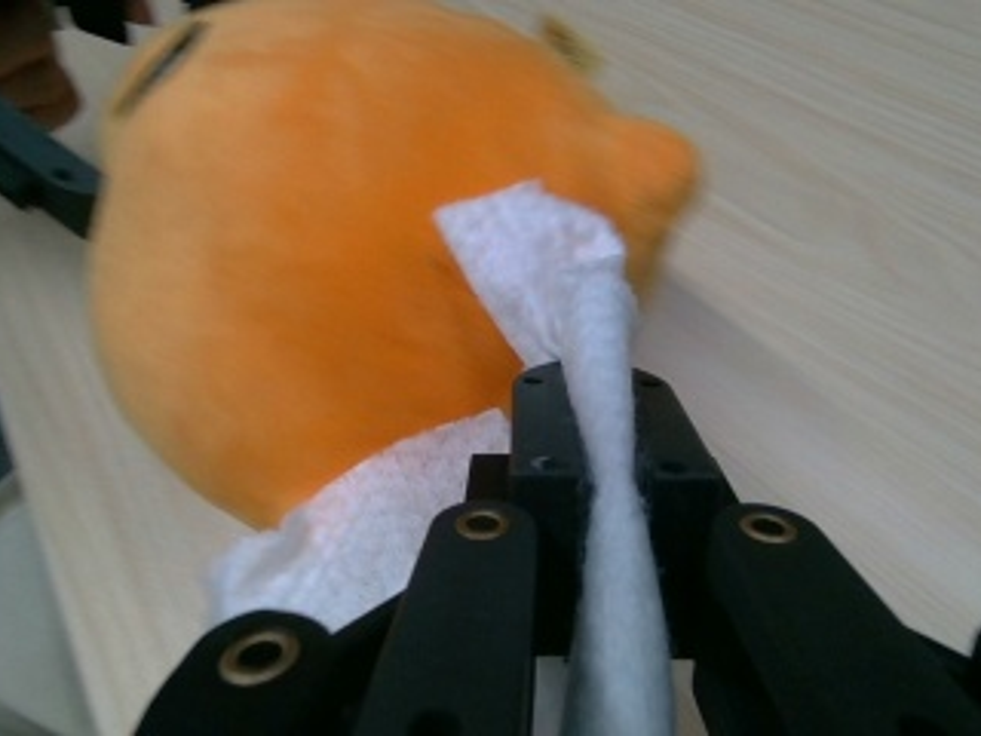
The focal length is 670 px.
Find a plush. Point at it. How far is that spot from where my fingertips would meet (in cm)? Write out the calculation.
Where the fingertips would meet: at (569, 419), depth ≈ 11.2 cm
Plush: at (317, 115), depth ≈ 12.3 cm
Ahead = object depth - fingertip depth = 12.3 - 11.2 = 1.1 cm
Right of the fingertips ≈ -4.6 cm
Down from the fingertips ≈ -5.5 cm
Distance = √(ahead² + right² + down²) = √(1.1² + (-4.6)² + (-5.5)²) = 7.3 cm
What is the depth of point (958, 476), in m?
0.15
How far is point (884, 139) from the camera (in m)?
0.23
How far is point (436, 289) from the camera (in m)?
0.10
